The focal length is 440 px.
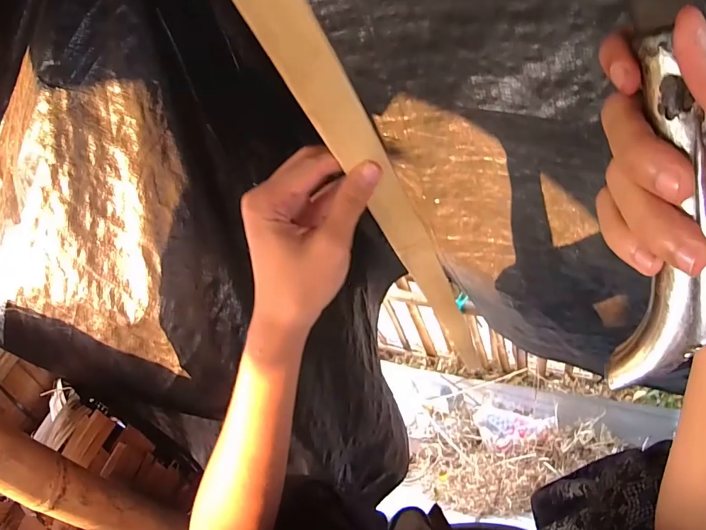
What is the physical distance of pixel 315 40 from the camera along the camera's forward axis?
0.591 ft

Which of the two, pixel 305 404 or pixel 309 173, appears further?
pixel 305 404

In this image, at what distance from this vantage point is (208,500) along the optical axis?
0.925 ft

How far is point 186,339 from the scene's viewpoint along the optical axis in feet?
1.699

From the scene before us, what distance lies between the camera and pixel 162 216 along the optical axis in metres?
0.470

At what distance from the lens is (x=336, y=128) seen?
22.7 centimetres

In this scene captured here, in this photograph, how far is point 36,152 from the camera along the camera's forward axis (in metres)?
0.422

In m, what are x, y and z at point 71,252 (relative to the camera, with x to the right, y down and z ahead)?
(-0.356, -0.010, 0.466)

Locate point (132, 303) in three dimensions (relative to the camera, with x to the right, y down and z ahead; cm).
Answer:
(-27.5, 5.2, 49.4)

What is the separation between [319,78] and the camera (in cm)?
19.9

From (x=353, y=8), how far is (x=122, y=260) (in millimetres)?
405

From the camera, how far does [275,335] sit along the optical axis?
0.260 metres

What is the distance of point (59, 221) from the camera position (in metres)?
0.453

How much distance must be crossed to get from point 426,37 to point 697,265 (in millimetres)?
429

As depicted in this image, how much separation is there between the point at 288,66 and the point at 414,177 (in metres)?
0.434

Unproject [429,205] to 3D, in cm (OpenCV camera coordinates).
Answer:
(11.3, -8.8, 63.5)

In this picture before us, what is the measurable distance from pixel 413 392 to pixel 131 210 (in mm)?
1163

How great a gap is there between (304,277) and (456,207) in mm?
427

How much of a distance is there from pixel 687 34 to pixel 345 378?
0.682m
